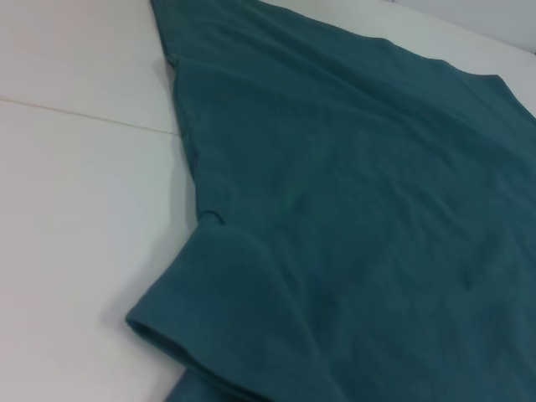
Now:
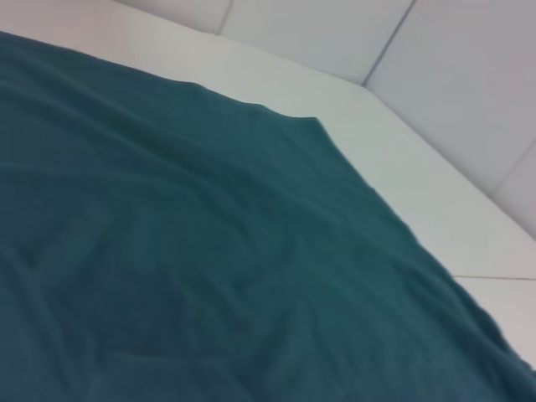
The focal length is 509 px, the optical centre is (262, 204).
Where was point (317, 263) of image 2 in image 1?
[519, 195]
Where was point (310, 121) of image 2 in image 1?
[492, 78]
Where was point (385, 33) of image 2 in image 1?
out of view
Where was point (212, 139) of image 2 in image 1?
[406, 85]
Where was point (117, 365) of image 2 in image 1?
[370, 236]
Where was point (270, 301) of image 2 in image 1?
[481, 217]
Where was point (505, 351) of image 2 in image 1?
out of view
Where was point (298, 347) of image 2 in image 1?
[513, 255]
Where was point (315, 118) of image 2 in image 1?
[497, 75]
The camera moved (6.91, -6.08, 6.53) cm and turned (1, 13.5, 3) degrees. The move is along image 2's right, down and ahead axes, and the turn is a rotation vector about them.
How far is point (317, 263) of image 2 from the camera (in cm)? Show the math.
In image 1: (519, 195)
Lens distortion: small
Without the rotation = (519, 195) rotated by (-1, -13.5, -3) degrees = (382, 195)
Disparity in y = 195 - 263 = -68 px
Pixels from centre = 195 - 204 = -9 px
Depth = (focal length * move down - pixels from centre * move ahead) / disparity = (509 * (-6.08) - (-9) * 6.53) / (-68) = (-3094.72 - (-58.77)) / (-68) = -3035.95 / (-68) = 44.6 cm
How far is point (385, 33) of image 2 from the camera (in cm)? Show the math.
In image 1: out of view, so can't triangulate
Depth by eye ≈ 106.8 cm
